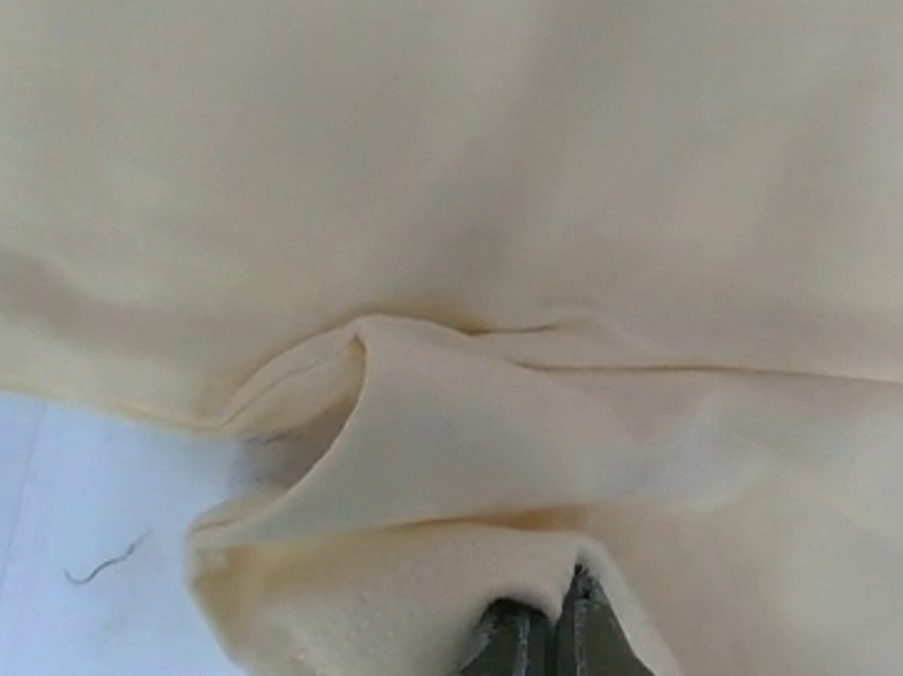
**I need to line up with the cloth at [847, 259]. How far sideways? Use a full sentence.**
I need to move sideways to line up with the cloth at [847, 259], and the move is 5.0 cm right.

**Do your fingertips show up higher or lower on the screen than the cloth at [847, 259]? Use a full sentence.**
In the camera image, the fingertips appear lower than the cloth at [847, 259].

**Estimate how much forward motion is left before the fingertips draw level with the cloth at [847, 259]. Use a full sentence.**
The axial distance from the jaws to the cloth at [847, 259] is 5.2 cm.

